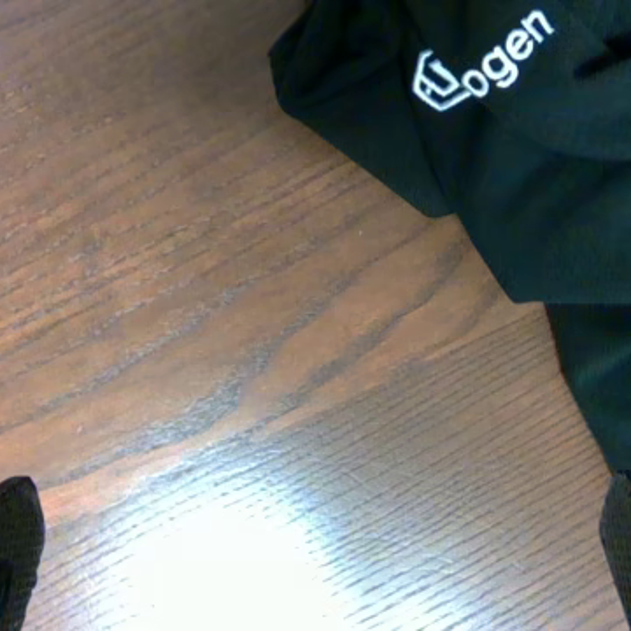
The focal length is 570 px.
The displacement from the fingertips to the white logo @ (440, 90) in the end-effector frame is 4 centimetres to the right, 6 centimetres up and 14 centimetres forward.
